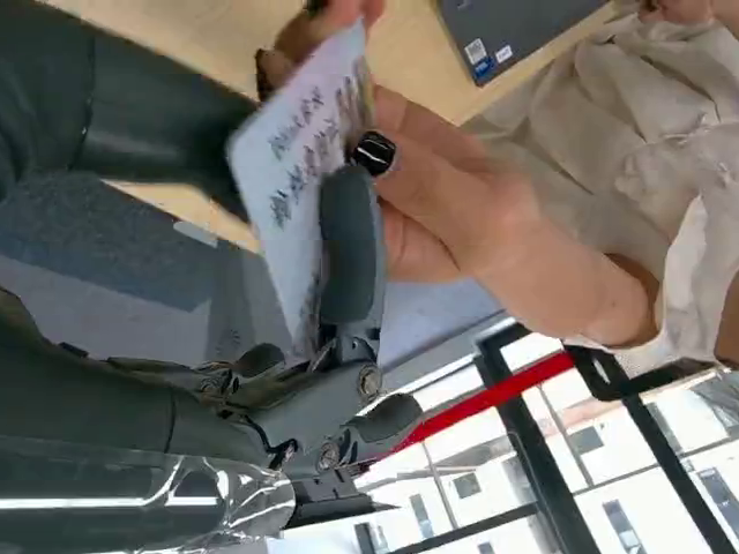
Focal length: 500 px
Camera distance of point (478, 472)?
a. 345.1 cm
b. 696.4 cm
a.

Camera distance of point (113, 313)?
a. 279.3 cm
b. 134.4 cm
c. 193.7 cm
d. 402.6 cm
c.

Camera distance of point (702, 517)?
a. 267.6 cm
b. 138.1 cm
a.

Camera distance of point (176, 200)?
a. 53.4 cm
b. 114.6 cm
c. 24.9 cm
a.

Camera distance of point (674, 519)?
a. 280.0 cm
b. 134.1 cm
a.

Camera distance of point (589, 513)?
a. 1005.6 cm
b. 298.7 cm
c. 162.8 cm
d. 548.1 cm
b.

